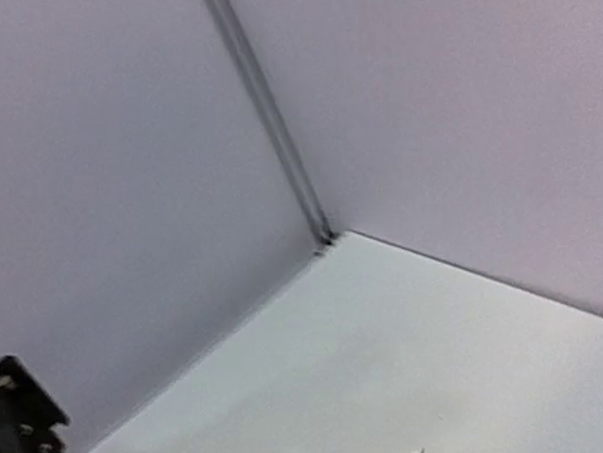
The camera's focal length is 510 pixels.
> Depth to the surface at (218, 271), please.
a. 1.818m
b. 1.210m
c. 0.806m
c.
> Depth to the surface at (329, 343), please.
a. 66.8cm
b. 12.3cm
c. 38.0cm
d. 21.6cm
a.
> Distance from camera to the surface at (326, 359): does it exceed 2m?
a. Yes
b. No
b.
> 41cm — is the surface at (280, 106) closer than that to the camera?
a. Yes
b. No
b.
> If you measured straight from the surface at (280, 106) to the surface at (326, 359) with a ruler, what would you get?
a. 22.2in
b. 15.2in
b.
